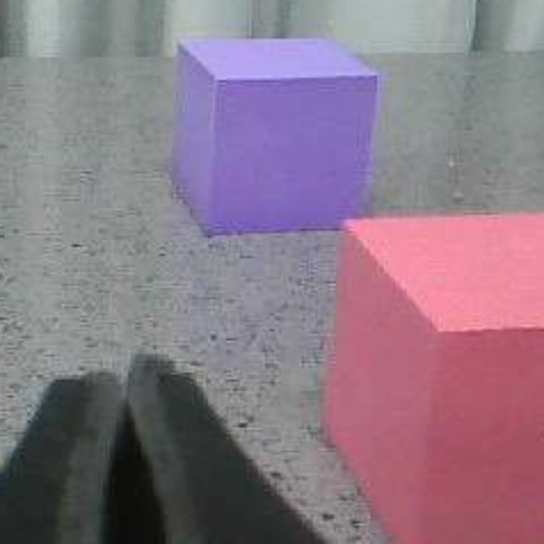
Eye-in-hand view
If a loop walks image rows from top to bottom, which of the pink-red block at (515, 371) or the purple cube at (277, 113) does it hit first?
Options: the pink-red block | the purple cube
-> the purple cube
A time-of-flight sensor at the camera times light round trips. Which gives the shorter round trip: the pink-red block at (515, 371) or the purple cube at (277, 113)?
Options: the purple cube | the pink-red block
-> the pink-red block
If the pink-red block at (515, 371) had to be moved to sit on the centre marker, should it go right or left?
Options: right | left
-> left
